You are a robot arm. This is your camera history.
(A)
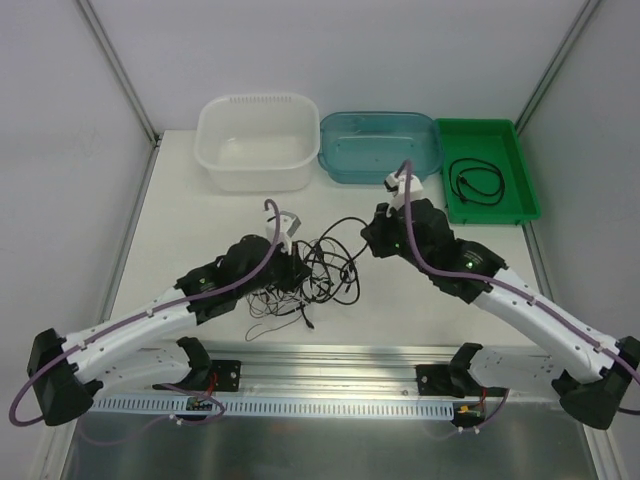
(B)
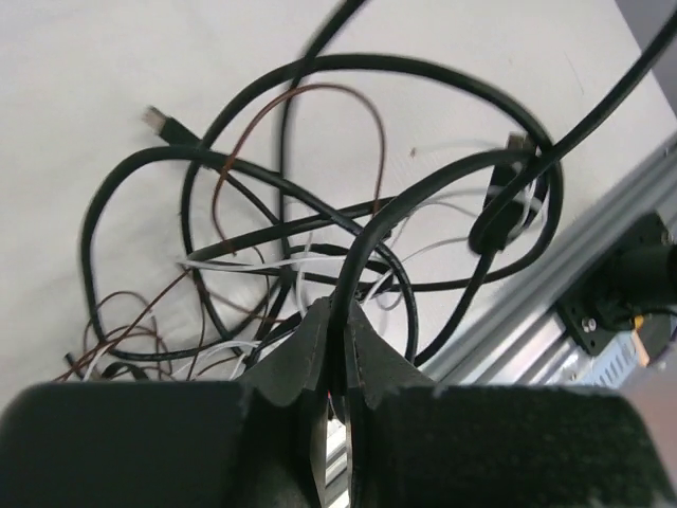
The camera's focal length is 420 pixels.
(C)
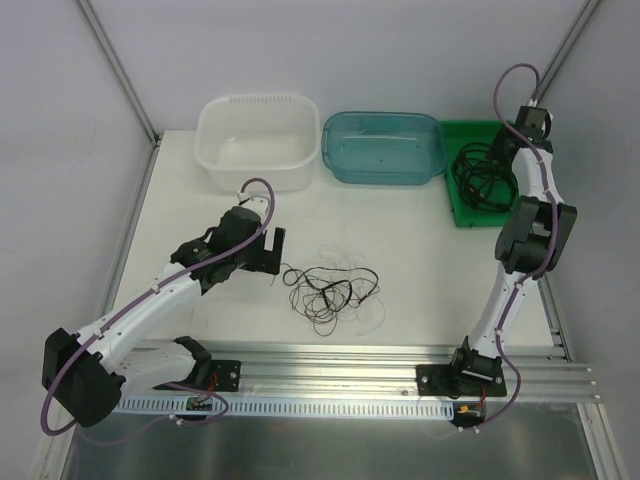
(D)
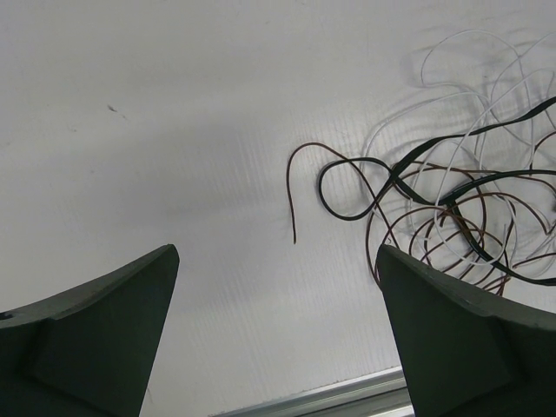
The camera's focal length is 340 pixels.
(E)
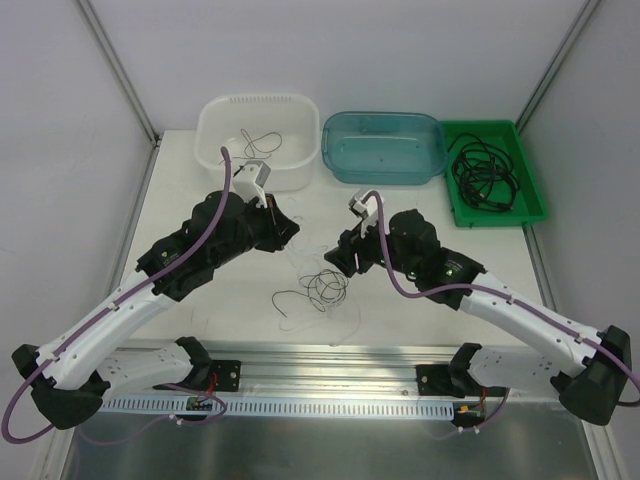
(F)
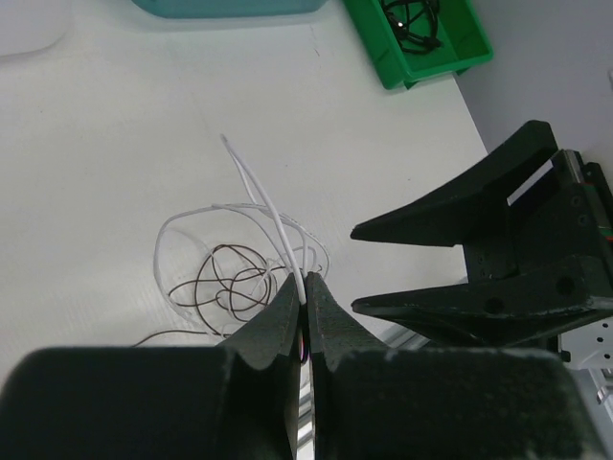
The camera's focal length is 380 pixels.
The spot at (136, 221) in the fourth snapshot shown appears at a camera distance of 10.6 inches.
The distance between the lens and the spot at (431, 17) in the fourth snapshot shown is 10.2 inches.
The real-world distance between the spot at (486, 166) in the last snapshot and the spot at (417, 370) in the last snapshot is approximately 7.9 inches.
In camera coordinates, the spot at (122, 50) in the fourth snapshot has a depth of 9.9 inches.
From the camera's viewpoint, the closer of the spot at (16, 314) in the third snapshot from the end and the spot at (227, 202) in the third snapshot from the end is the spot at (16, 314) in the third snapshot from the end.
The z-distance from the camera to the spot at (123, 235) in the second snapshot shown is 11.1 inches.
